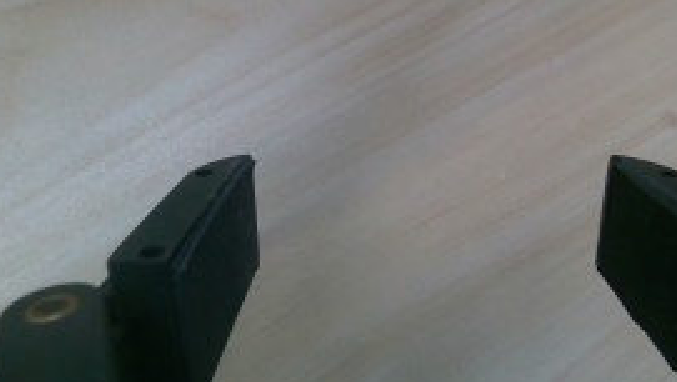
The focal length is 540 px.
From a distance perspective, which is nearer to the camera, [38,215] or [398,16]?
[38,215]

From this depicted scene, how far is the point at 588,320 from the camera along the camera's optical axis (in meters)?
0.158

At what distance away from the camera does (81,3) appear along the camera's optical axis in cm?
14.1

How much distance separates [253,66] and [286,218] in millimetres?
43

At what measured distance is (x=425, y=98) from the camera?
158 millimetres

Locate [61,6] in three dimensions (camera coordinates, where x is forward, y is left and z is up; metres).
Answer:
(0.140, 0.071, 0.048)

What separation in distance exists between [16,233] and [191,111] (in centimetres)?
4.9

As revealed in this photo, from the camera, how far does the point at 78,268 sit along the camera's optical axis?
0.131 m

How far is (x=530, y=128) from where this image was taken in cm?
16.4

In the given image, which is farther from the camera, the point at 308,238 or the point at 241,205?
the point at 308,238

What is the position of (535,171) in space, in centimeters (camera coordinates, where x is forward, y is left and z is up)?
(16.2, -6.1, 0.6)

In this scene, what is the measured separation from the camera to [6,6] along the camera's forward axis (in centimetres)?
13.7

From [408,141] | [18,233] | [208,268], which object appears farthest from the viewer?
[408,141]

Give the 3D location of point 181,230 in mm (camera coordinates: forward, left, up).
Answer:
(75, 21, -5)

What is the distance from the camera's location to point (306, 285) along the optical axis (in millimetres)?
142

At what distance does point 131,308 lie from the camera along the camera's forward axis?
70 mm

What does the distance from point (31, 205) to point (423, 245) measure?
0.322 feet

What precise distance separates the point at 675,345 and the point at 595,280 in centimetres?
8.9

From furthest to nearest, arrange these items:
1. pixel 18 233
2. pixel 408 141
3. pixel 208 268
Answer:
pixel 408 141
pixel 18 233
pixel 208 268

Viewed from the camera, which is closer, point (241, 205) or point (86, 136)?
point (241, 205)

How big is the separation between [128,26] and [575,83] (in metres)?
0.136

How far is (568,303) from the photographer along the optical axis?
15.7cm

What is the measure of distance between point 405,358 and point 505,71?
0.091m
